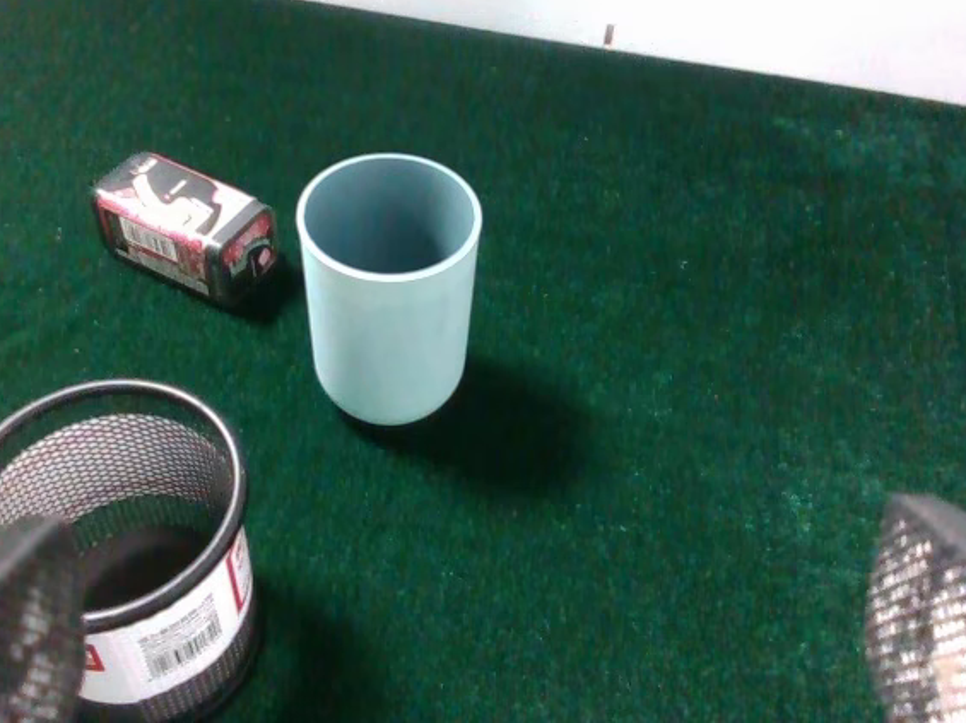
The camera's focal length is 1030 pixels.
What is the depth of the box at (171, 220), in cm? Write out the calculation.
True span ≈ 9.0 cm
Edges: (97, 186), (270, 266)
Apparent span = √((270 - 97)² + (266 - 186)²) = 191 px
Depth = focal length × true span / apparent span = 1030 × 9.0 / 191 = 48.5 cm
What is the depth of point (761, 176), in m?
0.58
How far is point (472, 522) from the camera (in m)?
0.43
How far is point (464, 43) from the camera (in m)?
0.66
